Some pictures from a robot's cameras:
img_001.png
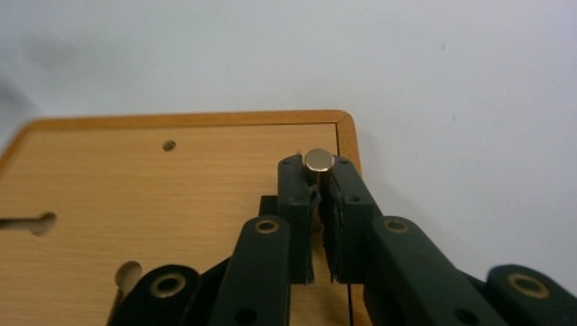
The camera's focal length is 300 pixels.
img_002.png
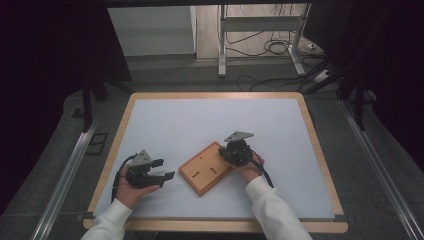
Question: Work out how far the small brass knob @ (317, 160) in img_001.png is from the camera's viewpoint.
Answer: 0.088 m

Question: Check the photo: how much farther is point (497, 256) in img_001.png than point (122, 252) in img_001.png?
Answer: 0.034 m

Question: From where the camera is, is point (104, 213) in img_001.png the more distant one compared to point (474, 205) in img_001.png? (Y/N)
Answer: N

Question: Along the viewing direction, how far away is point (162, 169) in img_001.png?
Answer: 0.109 m

